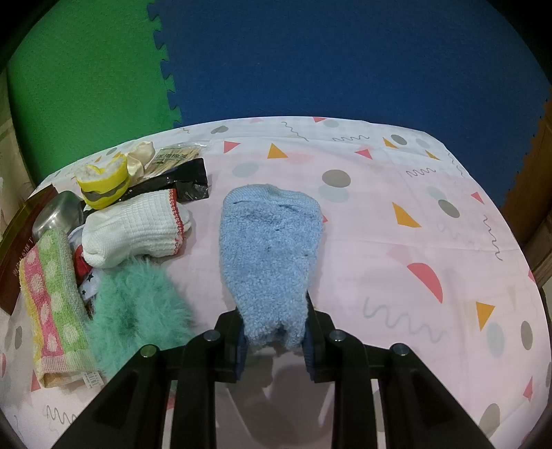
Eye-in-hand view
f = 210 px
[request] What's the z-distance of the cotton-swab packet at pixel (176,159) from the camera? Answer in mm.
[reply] 241 mm.
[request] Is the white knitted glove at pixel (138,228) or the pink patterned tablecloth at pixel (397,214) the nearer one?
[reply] The white knitted glove.
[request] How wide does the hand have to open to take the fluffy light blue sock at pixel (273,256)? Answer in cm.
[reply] 5.3 cm.
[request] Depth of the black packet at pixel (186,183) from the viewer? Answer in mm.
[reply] 193 mm.
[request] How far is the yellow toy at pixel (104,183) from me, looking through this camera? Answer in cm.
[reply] 12.1 cm.
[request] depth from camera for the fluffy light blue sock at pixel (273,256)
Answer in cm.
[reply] 11.3 cm.
